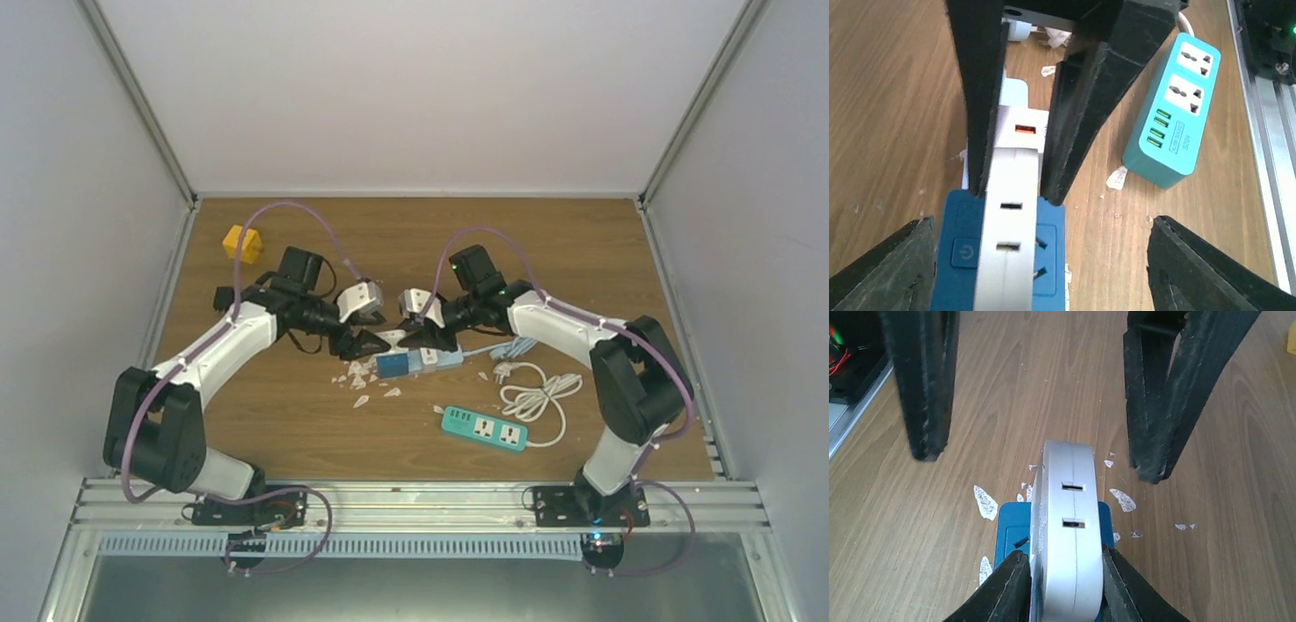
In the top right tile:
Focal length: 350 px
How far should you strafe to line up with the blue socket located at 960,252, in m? With respect to the gripper tips, the lateral displacement of the blue socket located at 960,252 is 0.036 m left.
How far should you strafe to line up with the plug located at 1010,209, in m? With respect to the gripper tips, the lateral displacement of the plug located at 1010,209 is 0.012 m left.
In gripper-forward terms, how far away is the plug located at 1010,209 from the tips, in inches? The plug located at 1010,209 lies ahead of the gripper tips, along the gripper axis, by 1.2 in.
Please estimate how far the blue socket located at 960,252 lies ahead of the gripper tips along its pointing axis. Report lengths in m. To be level with the blue socket located at 960,252, the gripper must still advance 0.040 m.
